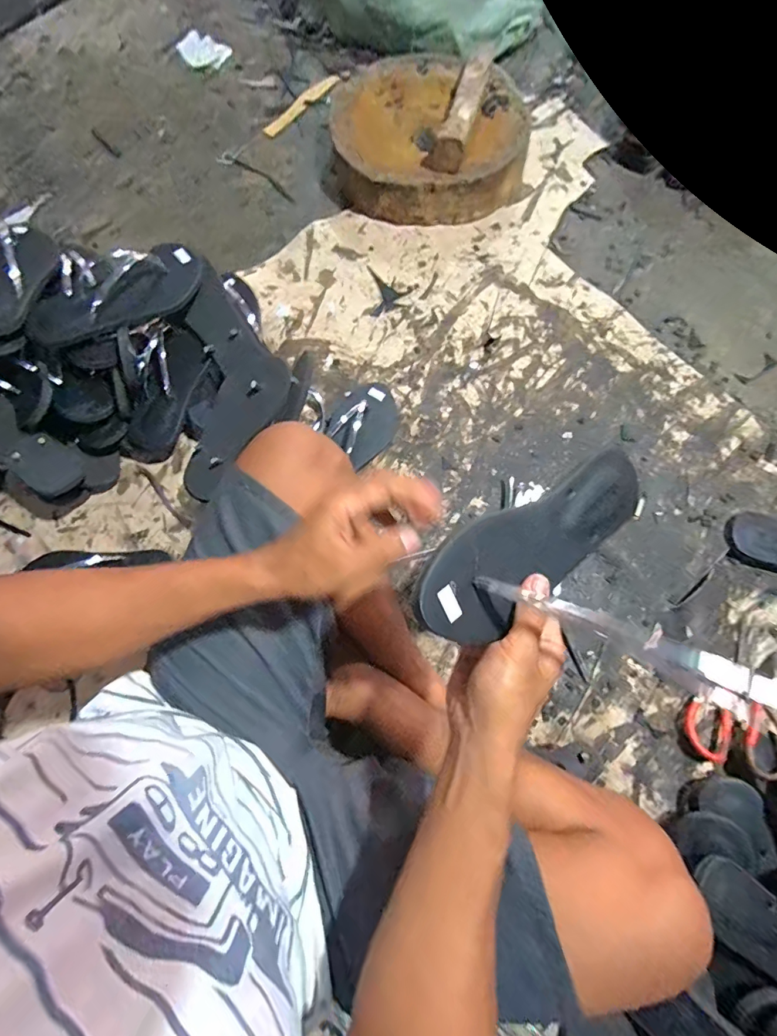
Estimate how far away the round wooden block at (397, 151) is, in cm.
80.6
